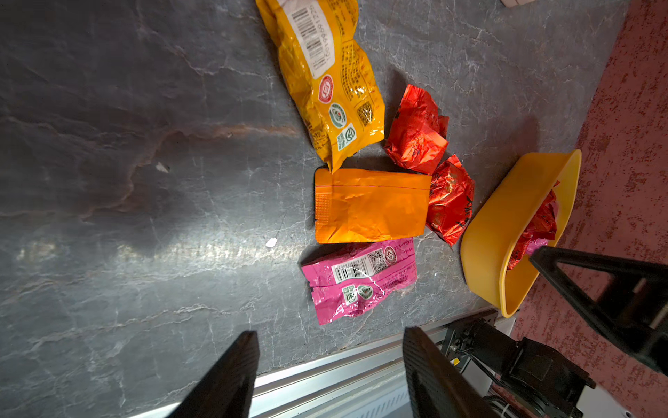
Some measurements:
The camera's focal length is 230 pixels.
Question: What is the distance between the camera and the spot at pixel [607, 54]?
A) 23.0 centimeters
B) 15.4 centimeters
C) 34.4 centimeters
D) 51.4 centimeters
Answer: D

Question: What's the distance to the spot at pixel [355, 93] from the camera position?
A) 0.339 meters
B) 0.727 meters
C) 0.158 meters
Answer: C

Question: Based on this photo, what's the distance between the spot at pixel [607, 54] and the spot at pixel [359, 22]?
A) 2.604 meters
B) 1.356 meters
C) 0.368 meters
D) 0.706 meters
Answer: D

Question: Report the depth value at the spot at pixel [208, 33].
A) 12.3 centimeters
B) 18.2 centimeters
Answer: A

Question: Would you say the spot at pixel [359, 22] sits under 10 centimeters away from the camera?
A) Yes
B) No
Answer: B

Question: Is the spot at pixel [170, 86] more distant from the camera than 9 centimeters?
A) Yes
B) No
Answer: A

